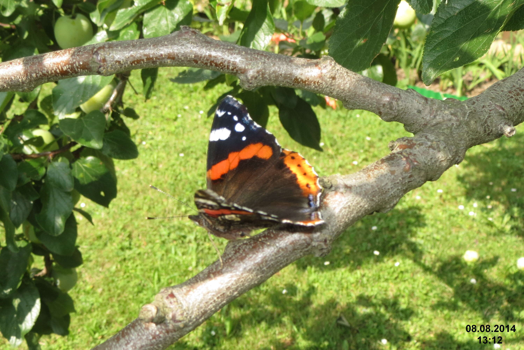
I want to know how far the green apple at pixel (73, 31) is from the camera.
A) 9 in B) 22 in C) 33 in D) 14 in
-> C
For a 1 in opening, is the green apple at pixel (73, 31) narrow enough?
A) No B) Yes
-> A
